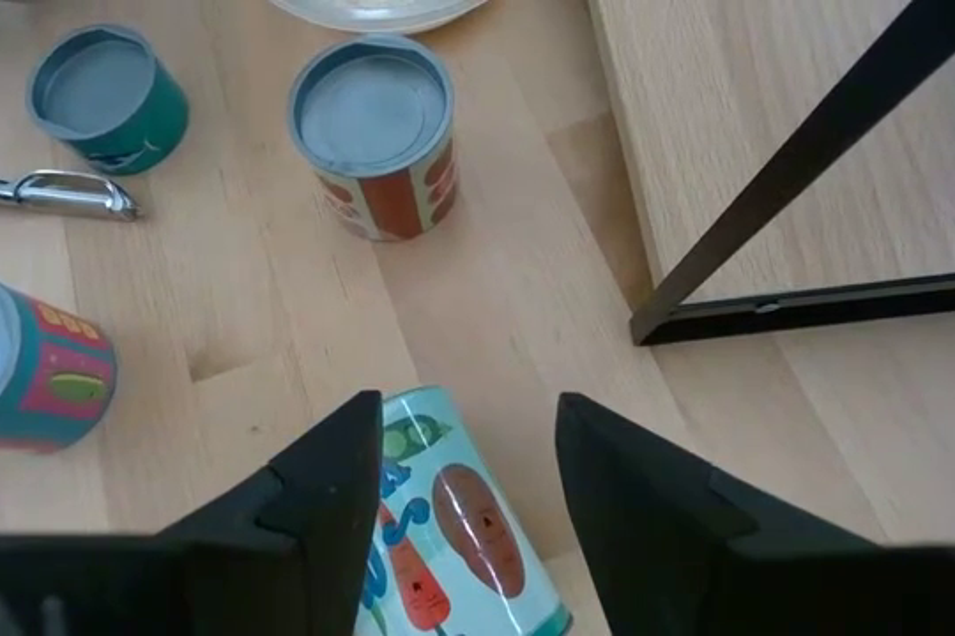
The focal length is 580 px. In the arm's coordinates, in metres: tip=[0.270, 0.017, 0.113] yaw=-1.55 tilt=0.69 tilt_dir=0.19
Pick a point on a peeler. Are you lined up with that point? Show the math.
Peeler: at (6, 188)
Where the gripper would land if it went straight down: (488, 455)
Error right in the image ~ -0.226 m
Error up in the image ~ 0.128 m
Image right, in the arm's axes = (cos(yaw), sin(yaw)) = (cos(-1.55), sin(-1.55)) = (0.021, -1.000)
Image up, in the arm's axes = (-sin(yaw), cos(yaw)) = (1.000, 0.021)
Move = error right * image right + error up * image up = -0.226 * (0.021, -1.000) + 0.128 * (1.000, 0.021) = (0.123, 0.229) m
Goal = tip + move = (0.270, 0.017) + (0.123, 0.229) = (0.393, 0.246) m
Length of the move = sqrt(0.123**2 + 0.229**2) = 0.260 m
Lined up (within 0.02 m)? 0.260 >= 0.02, so no
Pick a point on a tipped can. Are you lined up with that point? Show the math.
Tipped can: at (457, 529)
Where the gripper would land if it went straight down: (488, 455)
Error right in the image ~ -0.008 m
Error up in the image ~ -0.023 m
Image right, in the arm's axes = (cos(yaw), sin(yaw)) = (cos(-1.55), sin(-1.55)) = (0.021, -1.000)
Image up, in the arm's axes = (-sin(yaw), cos(yaw)) = (1.000, 0.021)
Move = error right * image right + error up * image up = -0.008 * (0.021, -1.000) + (-0.023) * (1.000, 0.021) = (-0.023, 0.008) m
Goal = tip + move = (0.270, 0.017) + (-0.023, 0.008) = (0.247, 0.025) m
Length of the move = sqrt((-0.023)**2 + 0.008**2) = 0.024 m
Lined up (within 0.02 m)? 0.024 >= 0.02, so no
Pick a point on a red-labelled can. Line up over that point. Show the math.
Red-labelled can: at (374, 131)
Where the gripper would land if it went straight down: (488, 455)
Error right in the image ~ -0.039 m
Error up in the image ~ 0.117 m
Image right, in the arm's axes = (cos(yaw), sin(yaw)) = (cos(-1.55), sin(-1.55)) = (0.021, -1.000)
Image up, in the arm's axes = (-sin(yaw), cos(yaw)) = (1.000, 0.021)
Move = error right * image right + error up * image up = -0.039 * (0.021, -1.000) + 0.117 * (1.000, 0.021) = (0.116, 0.041) m
Goal = tip + move = (0.270, 0.017) + (0.116, 0.041) = (0.386, 0.058) m
Length of the move = sqrt(0.116**2 + 0.041**2) = 0.123 m
Lined up to begin with (within 0.02 m)? 0.123 >= 0.02, so no
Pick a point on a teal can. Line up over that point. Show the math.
Teal can: at (108, 94)
Where the gripper would land if it went straight down: (488, 455)
Error right in the image ~ -0.172 m
Error up in the image ~ 0.167 m
Image right, in the arm's axes = (cos(yaw), sin(yaw)) = (cos(-1.55), sin(-1.55)) = (0.021, -1.000)
Image up, in the arm's axes = (-sin(yaw), cos(yaw)) = (1.000, 0.021)
Move = error right * image right + error up * image up = -0.172 * (0.021, -1.000) + 0.167 * (1.000, 0.021) = (0.163, 0.176) m
Goal = tip + move = (0.270, 0.017) + (0.163, 0.176) = (0.433, 0.193) m
Length of the move = sqrt(0.163**2 + 0.176**2) = 0.240 m
Lined up to begin with (within 0.02 m)? 0.240 >= 0.02, so no
